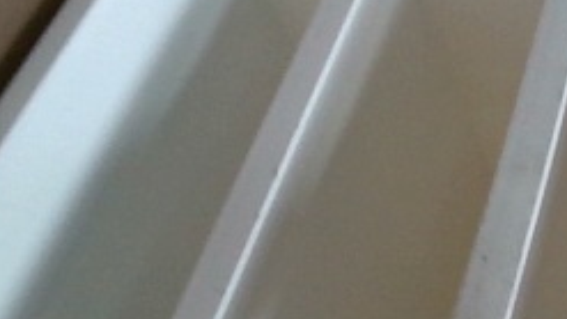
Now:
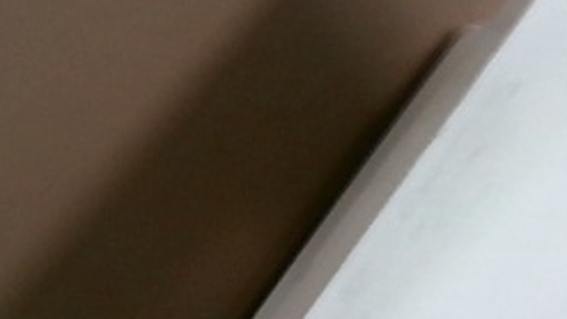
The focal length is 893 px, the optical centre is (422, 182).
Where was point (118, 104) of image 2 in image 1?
out of view
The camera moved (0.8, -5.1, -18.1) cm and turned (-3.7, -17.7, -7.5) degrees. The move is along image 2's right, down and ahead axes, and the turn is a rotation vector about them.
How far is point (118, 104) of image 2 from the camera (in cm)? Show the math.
Match in image 1: out of view, so can't triangulate
Depth ≈ 35.1 cm
